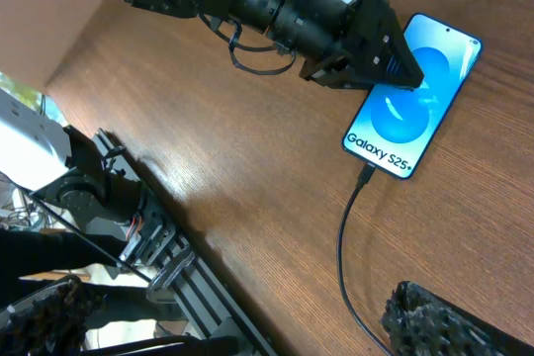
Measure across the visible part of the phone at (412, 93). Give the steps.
True size ~ 15.2 cm
Opposite edges: (373, 163), (450, 27)
Size in the image = sqrt((450 - 373)**2 + (163 - 27)**2) = 156 px
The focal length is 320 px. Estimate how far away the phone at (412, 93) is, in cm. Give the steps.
Distance = focal length * true size / size in the image = 320 * 15.2 / 156 = 31.2 cm
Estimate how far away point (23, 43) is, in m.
0.74
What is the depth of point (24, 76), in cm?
77.6
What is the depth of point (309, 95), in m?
0.40
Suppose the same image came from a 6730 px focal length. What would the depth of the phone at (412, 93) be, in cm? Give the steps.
Distance = focal length * true size / size in the image = 6730 * 15.2 / 156 = 655.7 cm
